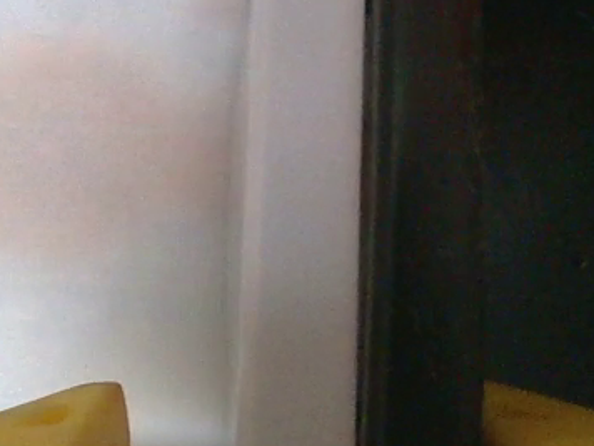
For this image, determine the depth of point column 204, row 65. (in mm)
134 mm
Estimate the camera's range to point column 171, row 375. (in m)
0.131 m
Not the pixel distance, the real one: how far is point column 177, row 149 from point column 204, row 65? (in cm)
1.9 cm
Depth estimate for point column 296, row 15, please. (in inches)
2.5 in
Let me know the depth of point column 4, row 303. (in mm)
128 mm
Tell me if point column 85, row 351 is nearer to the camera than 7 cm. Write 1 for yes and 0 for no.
0
